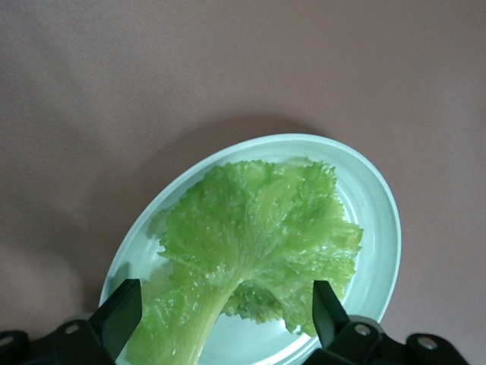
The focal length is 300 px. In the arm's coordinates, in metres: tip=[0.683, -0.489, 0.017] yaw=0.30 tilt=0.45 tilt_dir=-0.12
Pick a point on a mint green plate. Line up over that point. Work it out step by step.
Mint green plate: pixel (238, 341)
Going straight down, the gripper lands at: (226, 297)
Offset right in the image ≈ 0.014 m
Offset up in the image ≈ -0.050 m
Image right, in the arm's axes = (cos(yaw), sin(yaw)) = (cos(0.30), sin(0.30)) = (0.955, 0.296)
Image up, in the arm's axes = (-sin(yaw), cos(yaw)) = (-0.296, 0.955)
Move = offset right · image right + offset up · image up = 0.014 · (0.955, 0.296) + (-0.050) · (-0.296, 0.955) = (0.028, -0.044) m
Target = tip + move = (0.683, -0.489) + (0.028, -0.044) = (0.711, -0.533) m
Distance to move = √(0.028² + (-0.044)²) = 0.052 m
Lined up already (within 0.02 m)? 0.052 ≥ 0.02, so no
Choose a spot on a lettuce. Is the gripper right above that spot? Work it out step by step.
Lettuce: pixel (260, 230)
Going straight down, the gripper lands at: (226, 297)
Offset right in the image ≈ 0.020 m
Offset up in the image ≈ 0.039 m
Image right, in the arm's axes = (cos(yaw), sin(yaw)) = (cos(0.30), sin(0.30)) = (0.955, 0.296)
Image up, in the arm's axes = (-sin(yaw), cos(yaw)) = (-0.296, 0.955)
Move = offset right · image right + offset up · image up = 0.020 · (0.955, 0.296) + 0.039 · (-0.296, 0.955) = (0.008, 0.043) m
Target = tip + move = (0.683, -0.489) + (0.008, 0.043) = (0.691, -0.446) m
Distance to move = √(0.008² + 0.043²) = 0.044 m
Lined up (within 0.02 m)? 0.044 ≥ 0.02, so no
